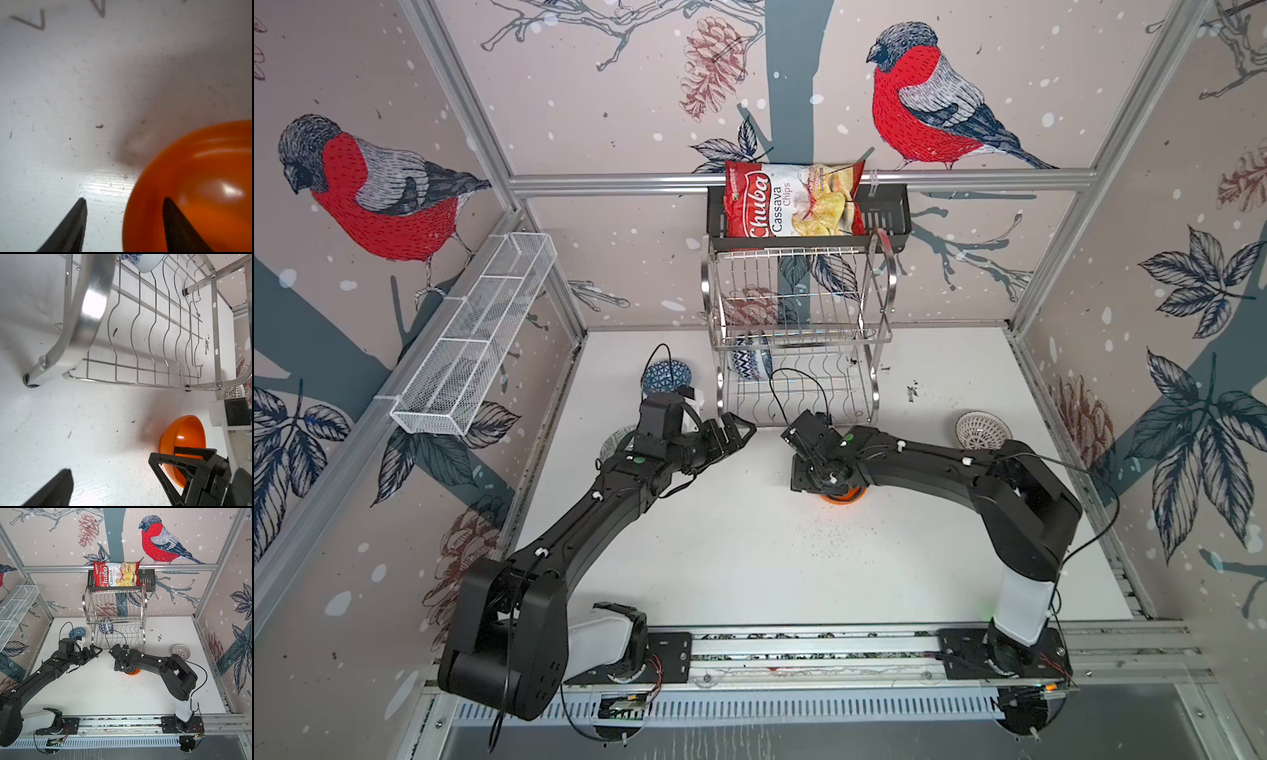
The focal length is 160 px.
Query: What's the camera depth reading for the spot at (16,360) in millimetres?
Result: 182mm.
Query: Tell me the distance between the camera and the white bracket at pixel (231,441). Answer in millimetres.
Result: 183mm.
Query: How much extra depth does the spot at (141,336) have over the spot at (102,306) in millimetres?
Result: 208mm.
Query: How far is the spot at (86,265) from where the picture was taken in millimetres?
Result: 74mm.
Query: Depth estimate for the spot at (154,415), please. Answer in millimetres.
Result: 301mm.
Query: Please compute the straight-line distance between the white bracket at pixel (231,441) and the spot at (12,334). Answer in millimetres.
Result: 264mm.
